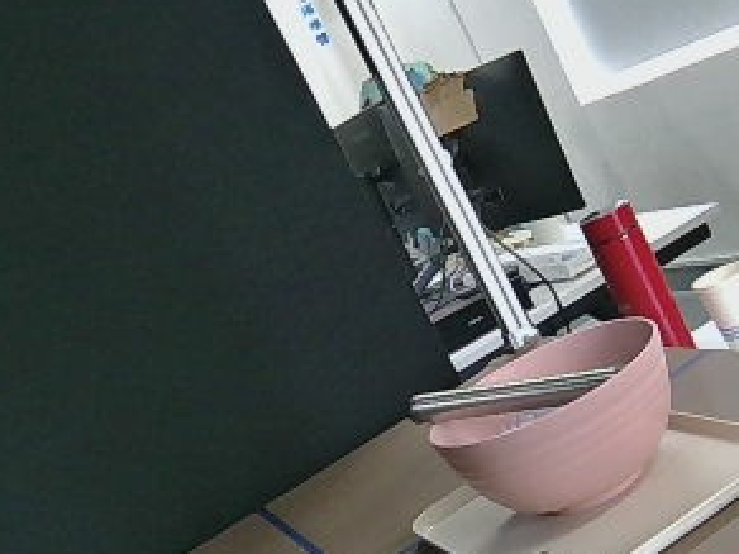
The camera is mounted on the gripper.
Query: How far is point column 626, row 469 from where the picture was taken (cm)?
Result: About 83.4 centimetres.
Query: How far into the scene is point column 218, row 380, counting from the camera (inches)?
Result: That's 53.2 inches.
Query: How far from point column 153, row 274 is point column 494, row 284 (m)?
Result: Close to 0.406 metres.
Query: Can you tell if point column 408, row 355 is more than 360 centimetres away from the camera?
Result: No
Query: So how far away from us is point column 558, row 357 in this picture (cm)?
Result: 97.2 centimetres or so.
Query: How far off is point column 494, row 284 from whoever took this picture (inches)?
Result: 56.3 inches.
